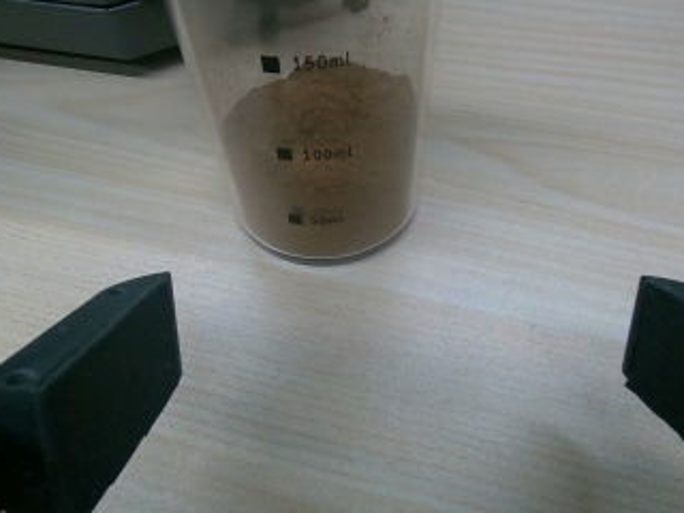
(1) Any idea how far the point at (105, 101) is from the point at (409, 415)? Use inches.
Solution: 7.2 in
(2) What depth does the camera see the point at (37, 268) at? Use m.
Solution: 0.149 m
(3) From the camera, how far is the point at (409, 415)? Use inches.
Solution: 4.6 in
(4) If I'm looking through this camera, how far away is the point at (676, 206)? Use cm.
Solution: 15.9 cm
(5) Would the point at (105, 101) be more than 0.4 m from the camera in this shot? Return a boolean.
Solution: false
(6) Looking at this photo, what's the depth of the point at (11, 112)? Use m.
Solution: 0.201 m
